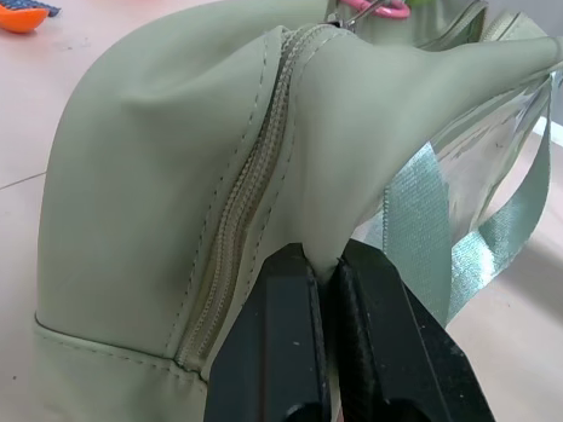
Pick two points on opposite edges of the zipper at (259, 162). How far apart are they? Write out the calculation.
True size ≈ 9.0 cm
Edges: (181, 364), (312, 25)
Apparent size = √((312 - 181)² + (364 - 25)²) = 363 px
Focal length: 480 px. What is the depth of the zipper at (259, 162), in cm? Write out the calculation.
Distance = focal length × true size / apparent size = 480 × 9.0 / 363 = 11.9 cm
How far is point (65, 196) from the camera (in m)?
0.118
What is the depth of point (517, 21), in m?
0.190
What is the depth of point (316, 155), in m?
0.094
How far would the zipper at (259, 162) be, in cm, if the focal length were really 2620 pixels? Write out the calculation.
Distance = focal length × true size / apparent size = 2620 × 9.0 / 363 = 65.0 cm
